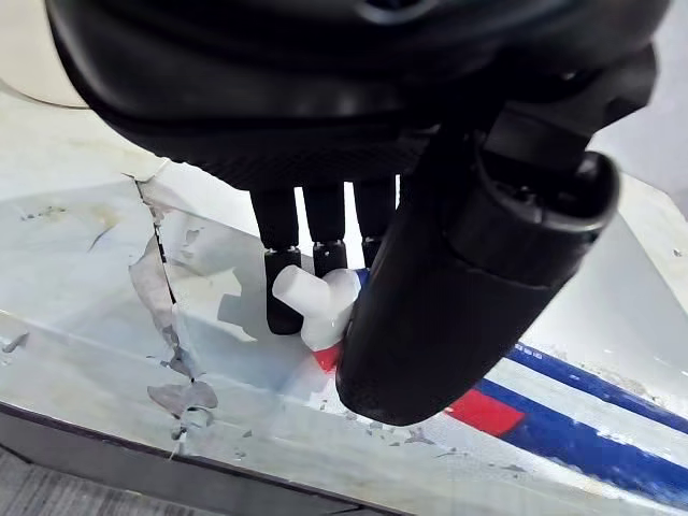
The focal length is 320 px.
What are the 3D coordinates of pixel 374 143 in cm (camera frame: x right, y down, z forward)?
(0.3, -2.7, 6.9)

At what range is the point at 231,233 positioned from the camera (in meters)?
0.196

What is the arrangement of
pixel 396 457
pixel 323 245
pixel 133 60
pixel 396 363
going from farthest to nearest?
pixel 396 457 > pixel 323 245 > pixel 396 363 > pixel 133 60

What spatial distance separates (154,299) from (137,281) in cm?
1.3

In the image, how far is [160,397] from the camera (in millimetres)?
155

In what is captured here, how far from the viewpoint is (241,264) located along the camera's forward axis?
18.3 cm

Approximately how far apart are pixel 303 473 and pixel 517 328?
0.660ft

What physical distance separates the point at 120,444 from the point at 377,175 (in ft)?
0.749

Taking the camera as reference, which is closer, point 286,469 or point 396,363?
point 396,363

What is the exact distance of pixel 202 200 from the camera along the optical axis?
20.7 centimetres

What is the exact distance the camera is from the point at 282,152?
68 mm

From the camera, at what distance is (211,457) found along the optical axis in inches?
7.82

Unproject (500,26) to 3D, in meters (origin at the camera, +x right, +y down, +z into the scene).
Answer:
(0.018, -0.031, 0.041)

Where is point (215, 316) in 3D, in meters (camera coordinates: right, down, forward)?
(-0.071, 0.023, 0.161)

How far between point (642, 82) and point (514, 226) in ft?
0.096

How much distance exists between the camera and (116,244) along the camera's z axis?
166 millimetres

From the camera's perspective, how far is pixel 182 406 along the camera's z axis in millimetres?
160

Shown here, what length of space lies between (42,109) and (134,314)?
16.8cm

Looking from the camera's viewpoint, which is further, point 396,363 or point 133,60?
point 396,363

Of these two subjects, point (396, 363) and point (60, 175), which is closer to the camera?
point (396, 363)

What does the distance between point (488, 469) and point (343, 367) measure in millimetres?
146

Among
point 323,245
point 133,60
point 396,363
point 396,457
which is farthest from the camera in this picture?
point 396,457

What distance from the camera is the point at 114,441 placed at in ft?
0.640
